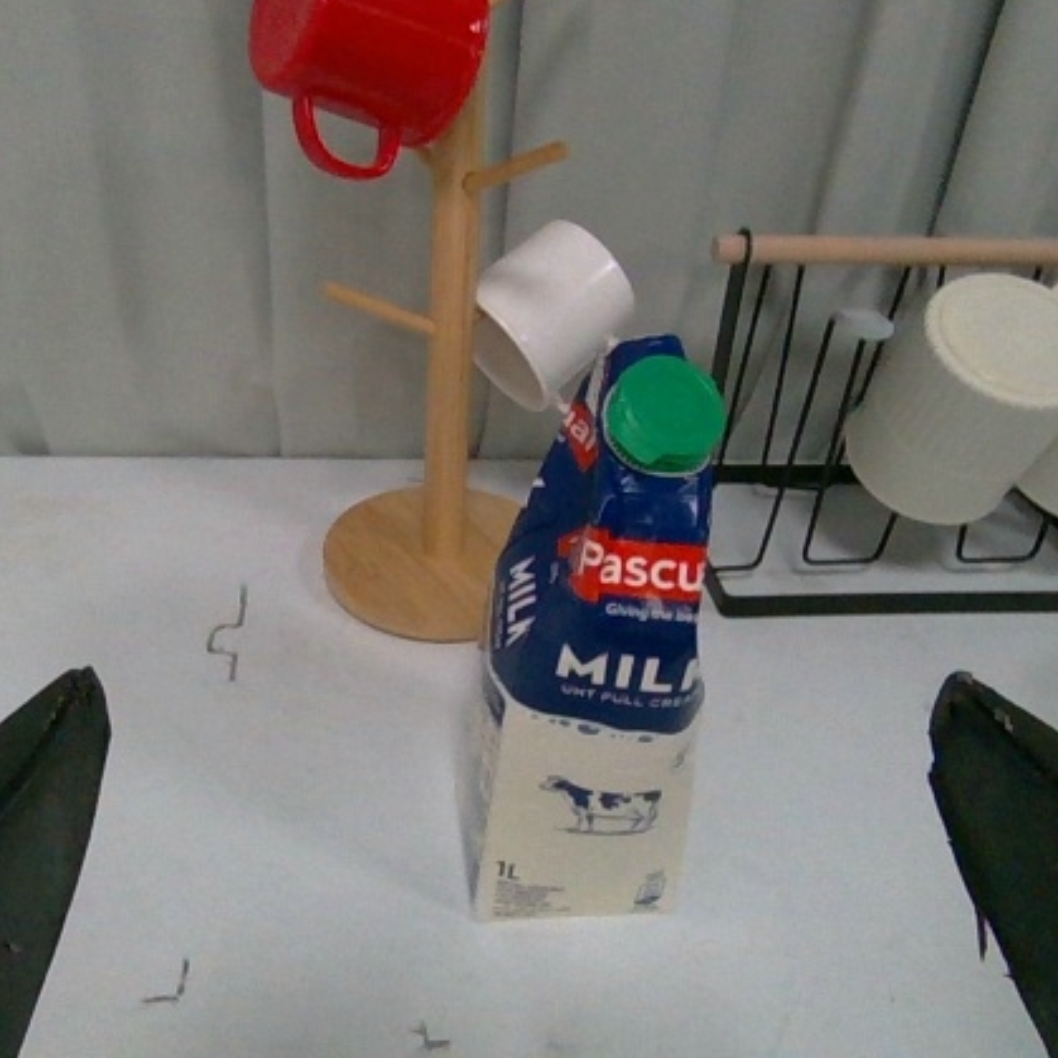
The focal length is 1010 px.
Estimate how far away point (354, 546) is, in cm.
53.2
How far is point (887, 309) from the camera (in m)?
0.551
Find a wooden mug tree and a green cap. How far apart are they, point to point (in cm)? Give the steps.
Wooden mug tree: at (412, 554), depth ≈ 52.7 cm
Green cap: at (665, 407), depth ≈ 26.6 cm
Offset in the image plane ≈ 8.9 cm
Depth offset = 52.7 − 26.6 = 26.1 cm
Distance = √(offset in the image plane² + depth offset²) = √(8.9² + 26.1²) = 27.6 cm
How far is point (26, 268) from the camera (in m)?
0.539
